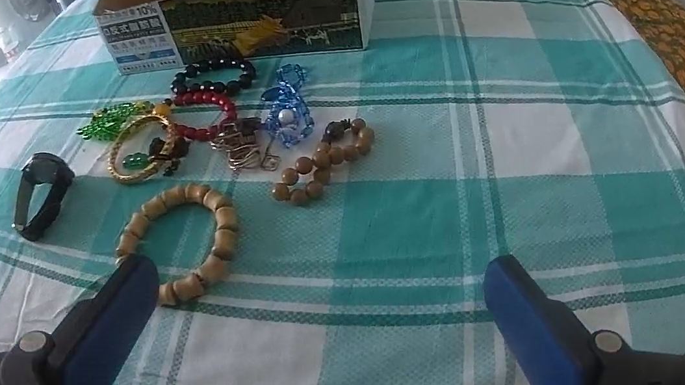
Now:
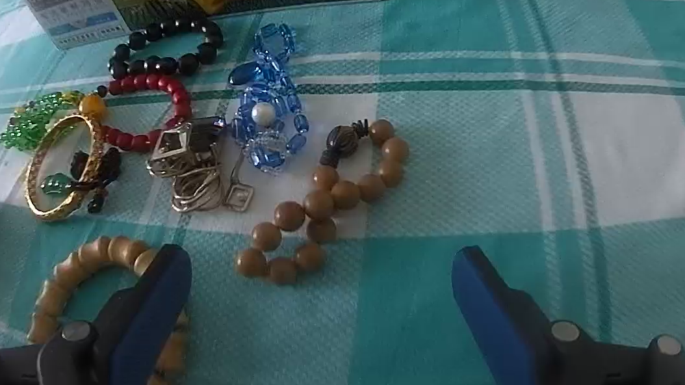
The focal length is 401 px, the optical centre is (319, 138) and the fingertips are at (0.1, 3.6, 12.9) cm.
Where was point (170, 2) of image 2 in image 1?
[217, 46]
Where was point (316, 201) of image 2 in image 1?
[319, 158]
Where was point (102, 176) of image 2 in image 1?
[175, 153]
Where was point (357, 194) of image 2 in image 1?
[343, 156]
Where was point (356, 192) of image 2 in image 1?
[342, 154]
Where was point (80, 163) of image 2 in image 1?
[158, 145]
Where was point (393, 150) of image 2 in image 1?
[365, 135]
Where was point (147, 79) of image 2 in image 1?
[203, 96]
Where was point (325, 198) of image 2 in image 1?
[324, 156]
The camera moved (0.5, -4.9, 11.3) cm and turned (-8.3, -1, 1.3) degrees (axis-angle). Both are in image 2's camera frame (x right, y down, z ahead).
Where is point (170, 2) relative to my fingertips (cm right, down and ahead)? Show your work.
Same point in image 1: (217, 46)
Lens distortion: too large to triangulate
Estimated depth ≈ 24.7 cm
Right of the camera ≈ -10.1 cm
Down from the camera ≈ -9.2 cm
Offset = (right, down, depth) − fingertips = (-10.1, -9.2, 24.7) − (0.1, 3.6, 12.9) = (-10.2, -12.8, 11.8) cm
Between the fingers? no
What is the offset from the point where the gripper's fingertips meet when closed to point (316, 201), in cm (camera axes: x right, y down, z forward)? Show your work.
Same point in image 1: (319, 158)
Lens distortion: small
With the camera's turn undone = (319, 158) rotated by (8.3, 1, -1.3) degrees = (326, 100)
Parallax in y = 100 − 201 = -101 px
Pixels from centre = 100 − 138 = -38 px
Depth = (focal length × move down − pixels from centre × move ahead) ÷ parallax = (401 × (-4.9) − (-38) × 11.3) ÷ (-101) = (-1964.9 − (-429.4)) ÷ (-101) = -1535.5 ÷ (-101) = 15.2 cm
Right of the camera = (x − centre x) × depth ÷ focal length = (316 − 319) × 15.2 ÷ 401 = -0.1 cm
Down from the camera = (y − centre y) × depth ÷ focal length = (201 − 138) × 15.2 ÷ 401 = 2.4 cm
Offset = (right, down, depth) − fingertips = (-0.1, 2.4, 15.2) − (0.1, 3.6, 12.9) = (-0.2, -1.2, 2.3) cm
Between the fingers? no
